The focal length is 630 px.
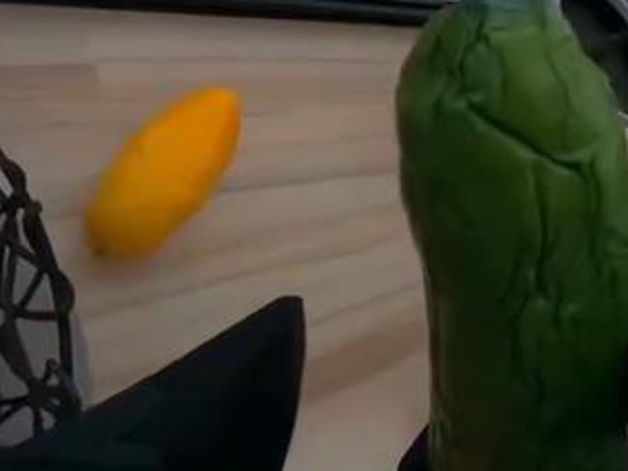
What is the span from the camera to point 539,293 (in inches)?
2.95

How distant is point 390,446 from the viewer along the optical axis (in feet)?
1.378

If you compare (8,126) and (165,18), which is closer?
(8,126)

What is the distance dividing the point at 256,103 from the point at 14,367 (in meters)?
0.241

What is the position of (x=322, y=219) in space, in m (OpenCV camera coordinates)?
(0.007, -0.011, 0.442)

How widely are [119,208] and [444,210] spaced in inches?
11.05

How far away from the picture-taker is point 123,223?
1.096 feet

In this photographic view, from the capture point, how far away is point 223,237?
15.79 inches

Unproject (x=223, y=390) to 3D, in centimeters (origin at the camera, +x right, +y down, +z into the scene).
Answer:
(-1.0, 1.7, 7.3)

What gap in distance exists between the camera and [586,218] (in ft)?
0.233

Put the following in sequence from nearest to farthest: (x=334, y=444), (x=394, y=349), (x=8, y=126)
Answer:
1. (x=8, y=126)
2. (x=334, y=444)
3. (x=394, y=349)

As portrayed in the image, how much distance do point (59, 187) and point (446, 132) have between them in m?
0.328

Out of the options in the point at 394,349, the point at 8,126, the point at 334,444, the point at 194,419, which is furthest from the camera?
the point at 394,349

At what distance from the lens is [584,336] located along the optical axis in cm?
7.7

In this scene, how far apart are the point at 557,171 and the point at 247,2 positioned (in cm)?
41.8

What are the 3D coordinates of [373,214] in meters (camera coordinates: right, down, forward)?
(0.045, -0.016, 0.467)

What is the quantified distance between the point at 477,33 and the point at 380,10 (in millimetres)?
481

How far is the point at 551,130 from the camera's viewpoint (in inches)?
2.66

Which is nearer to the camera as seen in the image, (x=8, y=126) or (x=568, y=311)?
(x=568, y=311)

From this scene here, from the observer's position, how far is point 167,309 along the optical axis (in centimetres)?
37.2

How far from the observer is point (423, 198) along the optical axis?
0.251 feet

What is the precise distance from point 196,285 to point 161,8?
0.185 metres

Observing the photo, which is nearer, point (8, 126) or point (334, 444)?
point (8, 126)
